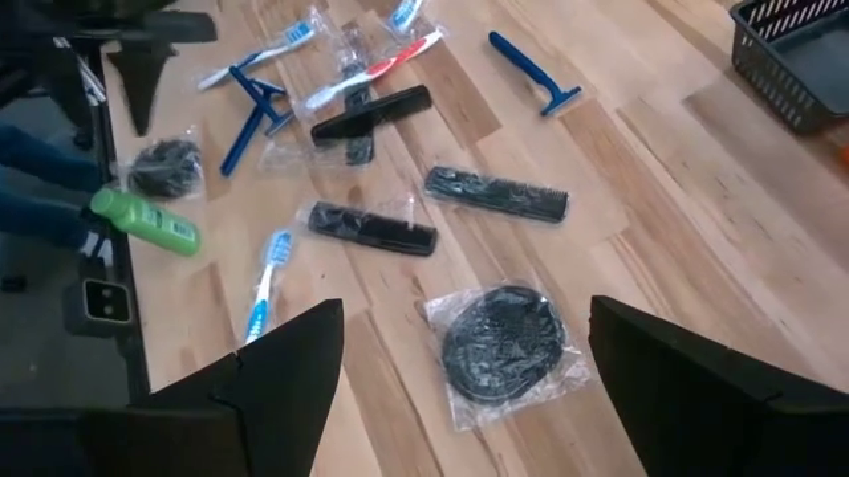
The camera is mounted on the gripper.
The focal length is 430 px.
| the green bottle distance along gripper axis (millimeters) | 267 |
| horizontal and vertical end effector correction for the black bin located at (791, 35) (millimeters; positive means left and down) | (-284, -90) |
| lens-to-black bin distance (millimeters) | 348 |
| the green bottle L/R of the gripper | left |
